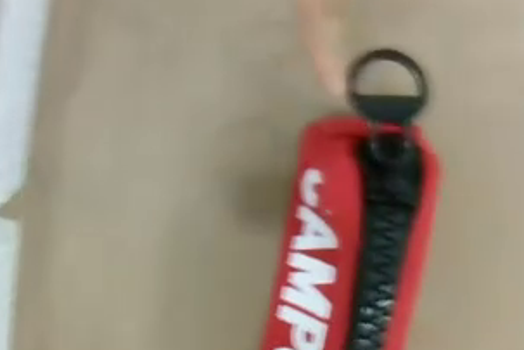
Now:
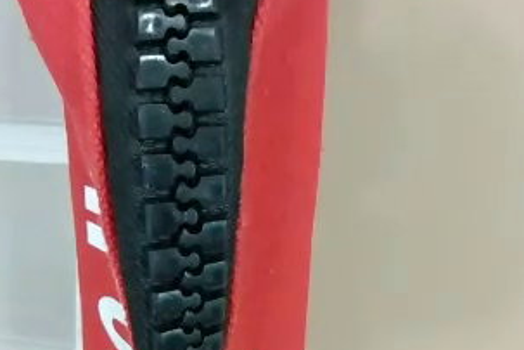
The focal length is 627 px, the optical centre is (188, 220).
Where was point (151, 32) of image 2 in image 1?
moved
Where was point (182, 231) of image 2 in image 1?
moved
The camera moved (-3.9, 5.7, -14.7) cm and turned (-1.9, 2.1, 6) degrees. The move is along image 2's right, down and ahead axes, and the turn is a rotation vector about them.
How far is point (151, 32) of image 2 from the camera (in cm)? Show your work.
Same point in image 1: it moved, so can't triangulate
Estimated depth ≈ 8.7 cm
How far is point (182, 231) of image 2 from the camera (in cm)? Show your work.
Same point in image 1: it moved, so can't triangulate
Estimated depth ≈ 9.5 cm
